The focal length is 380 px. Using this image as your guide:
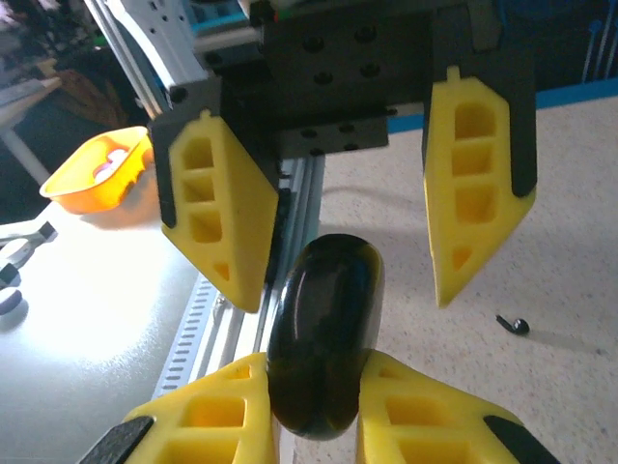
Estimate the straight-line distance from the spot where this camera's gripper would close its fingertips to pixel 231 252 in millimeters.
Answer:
47

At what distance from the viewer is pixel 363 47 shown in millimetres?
122

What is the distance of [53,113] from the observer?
185.9cm

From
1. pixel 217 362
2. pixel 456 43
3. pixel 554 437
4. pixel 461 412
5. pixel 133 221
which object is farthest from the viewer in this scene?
pixel 133 221

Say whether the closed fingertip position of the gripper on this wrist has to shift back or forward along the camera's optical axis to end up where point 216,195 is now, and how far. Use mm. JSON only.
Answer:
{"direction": "forward", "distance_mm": 26}

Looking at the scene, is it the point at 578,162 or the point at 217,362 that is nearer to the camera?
the point at 217,362

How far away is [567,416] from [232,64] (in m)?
0.36

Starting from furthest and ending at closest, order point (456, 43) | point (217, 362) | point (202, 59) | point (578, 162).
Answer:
1. point (578, 162)
2. point (217, 362)
3. point (202, 59)
4. point (456, 43)

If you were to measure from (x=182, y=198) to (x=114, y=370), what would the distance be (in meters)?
0.43

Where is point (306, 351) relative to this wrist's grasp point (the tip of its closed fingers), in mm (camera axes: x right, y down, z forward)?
(-2, -12, -20)

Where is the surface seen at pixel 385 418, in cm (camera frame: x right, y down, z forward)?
(1.3, 3.0, 6.3)

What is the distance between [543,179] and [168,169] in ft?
1.80

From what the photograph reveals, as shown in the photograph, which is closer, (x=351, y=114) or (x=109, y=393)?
(x=351, y=114)

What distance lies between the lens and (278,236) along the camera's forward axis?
56.1 cm

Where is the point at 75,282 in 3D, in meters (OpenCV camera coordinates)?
(-0.381, 0.076, 0.608)

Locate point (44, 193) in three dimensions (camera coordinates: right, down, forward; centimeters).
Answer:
(-50.6, -8.0, 71.3)

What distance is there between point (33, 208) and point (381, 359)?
2216 millimetres

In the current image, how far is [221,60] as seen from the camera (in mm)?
133

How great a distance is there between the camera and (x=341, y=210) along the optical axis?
0.58 meters

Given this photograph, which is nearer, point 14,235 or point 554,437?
point 554,437

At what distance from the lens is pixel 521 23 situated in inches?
25.24

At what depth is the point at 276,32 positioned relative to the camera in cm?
12.0

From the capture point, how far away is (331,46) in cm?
12.2

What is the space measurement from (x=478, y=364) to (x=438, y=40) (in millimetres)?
333

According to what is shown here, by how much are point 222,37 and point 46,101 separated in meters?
2.19

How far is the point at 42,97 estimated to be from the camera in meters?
1.74

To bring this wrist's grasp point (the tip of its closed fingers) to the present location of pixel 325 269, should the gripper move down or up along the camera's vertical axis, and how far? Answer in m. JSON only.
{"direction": "up", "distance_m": 0.028}
